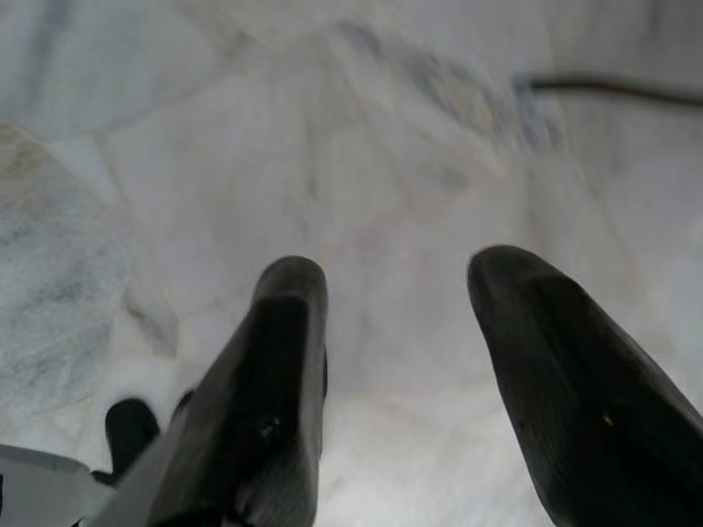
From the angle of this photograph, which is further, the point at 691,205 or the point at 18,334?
the point at 691,205

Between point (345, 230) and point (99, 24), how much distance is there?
1.740 ft

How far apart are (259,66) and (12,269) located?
47.4 centimetres

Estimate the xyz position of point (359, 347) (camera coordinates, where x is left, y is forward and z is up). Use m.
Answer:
(-0.011, 0.638, -0.126)

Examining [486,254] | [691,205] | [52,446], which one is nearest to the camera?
[486,254]

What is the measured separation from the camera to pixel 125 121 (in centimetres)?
66.7

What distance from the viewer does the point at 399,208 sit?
0.653m

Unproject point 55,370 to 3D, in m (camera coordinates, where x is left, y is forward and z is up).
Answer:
(0.426, 0.631, -0.159)

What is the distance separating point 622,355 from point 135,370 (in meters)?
0.681

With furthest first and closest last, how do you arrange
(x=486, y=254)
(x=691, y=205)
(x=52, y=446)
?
(x=691, y=205)
(x=52, y=446)
(x=486, y=254)

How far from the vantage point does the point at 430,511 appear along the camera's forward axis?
0.622 metres

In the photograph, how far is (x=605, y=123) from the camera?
71.6 cm

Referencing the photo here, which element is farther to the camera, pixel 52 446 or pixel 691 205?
pixel 691 205

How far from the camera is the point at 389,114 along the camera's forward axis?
0.665m

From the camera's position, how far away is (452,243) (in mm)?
648

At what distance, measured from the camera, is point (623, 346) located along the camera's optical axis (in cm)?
6.4

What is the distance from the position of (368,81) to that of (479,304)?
0.639 meters

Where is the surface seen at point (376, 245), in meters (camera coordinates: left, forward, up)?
(-0.035, 0.649, 0.021)

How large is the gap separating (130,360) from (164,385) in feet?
0.202

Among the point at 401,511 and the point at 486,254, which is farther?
the point at 401,511

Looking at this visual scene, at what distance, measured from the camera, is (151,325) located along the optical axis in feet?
2.087

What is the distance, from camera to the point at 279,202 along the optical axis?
0.654m

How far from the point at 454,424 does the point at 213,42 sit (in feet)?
2.228
